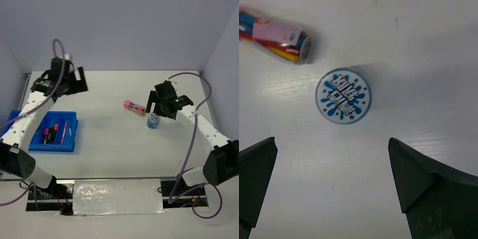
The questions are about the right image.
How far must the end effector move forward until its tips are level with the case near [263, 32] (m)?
0.150m
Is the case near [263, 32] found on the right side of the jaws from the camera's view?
No
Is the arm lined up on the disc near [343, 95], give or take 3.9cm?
Yes
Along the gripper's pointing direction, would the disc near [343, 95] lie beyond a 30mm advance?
Yes
